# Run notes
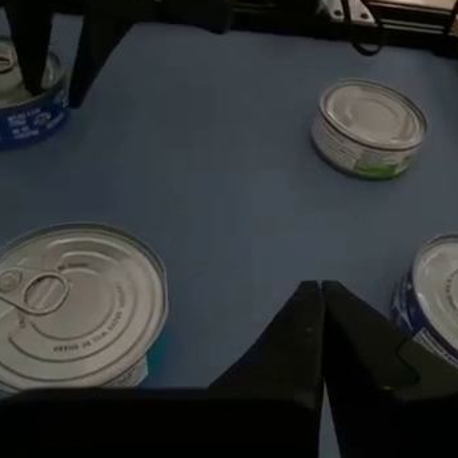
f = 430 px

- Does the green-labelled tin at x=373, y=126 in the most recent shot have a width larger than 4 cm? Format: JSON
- {"estimate": true}
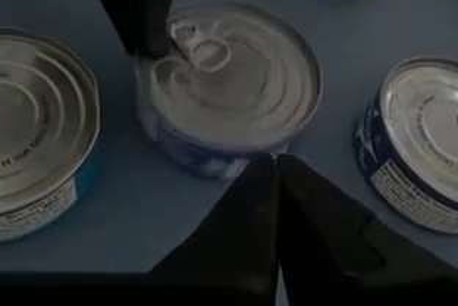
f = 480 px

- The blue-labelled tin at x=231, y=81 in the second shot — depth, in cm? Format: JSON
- {"estimate_cm": 22.0}
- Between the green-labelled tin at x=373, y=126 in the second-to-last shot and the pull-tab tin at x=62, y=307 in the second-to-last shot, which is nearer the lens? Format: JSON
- {"estimate": "pull-tab tin"}
